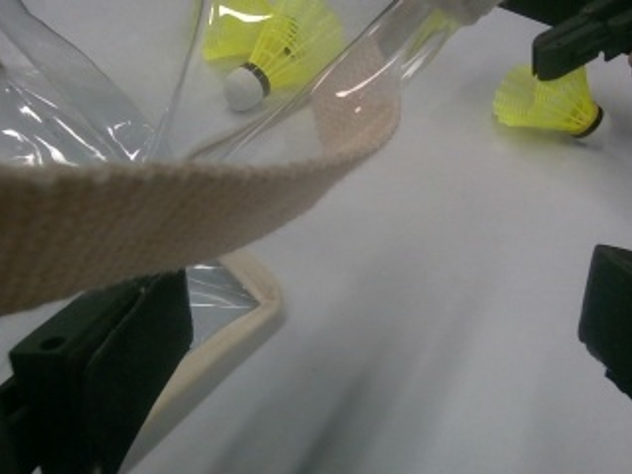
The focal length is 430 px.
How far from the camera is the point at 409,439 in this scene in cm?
14.7

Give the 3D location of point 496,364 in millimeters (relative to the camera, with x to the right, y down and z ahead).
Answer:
(75, 53, 173)

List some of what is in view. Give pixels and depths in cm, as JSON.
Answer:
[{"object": "cream webbing strap", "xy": [121, 212], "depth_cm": 4.1}]

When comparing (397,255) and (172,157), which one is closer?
(397,255)

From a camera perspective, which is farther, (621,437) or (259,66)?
(259,66)

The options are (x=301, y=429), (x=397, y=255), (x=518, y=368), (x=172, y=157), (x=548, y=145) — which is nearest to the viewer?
(x=301, y=429)

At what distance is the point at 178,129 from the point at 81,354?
214 mm

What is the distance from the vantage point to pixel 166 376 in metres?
0.080

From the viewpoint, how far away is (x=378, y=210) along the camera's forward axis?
228 mm

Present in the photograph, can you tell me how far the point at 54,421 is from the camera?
0.058 metres

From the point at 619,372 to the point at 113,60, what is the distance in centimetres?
32.3

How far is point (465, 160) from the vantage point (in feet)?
0.890

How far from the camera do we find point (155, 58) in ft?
0.997

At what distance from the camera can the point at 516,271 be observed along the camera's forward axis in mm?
211

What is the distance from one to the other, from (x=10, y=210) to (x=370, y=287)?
0.166 metres

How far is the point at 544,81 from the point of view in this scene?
26.9cm

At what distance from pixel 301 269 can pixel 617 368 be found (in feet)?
0.434

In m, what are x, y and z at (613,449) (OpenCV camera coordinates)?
(0.113, 0.080, 0.154)
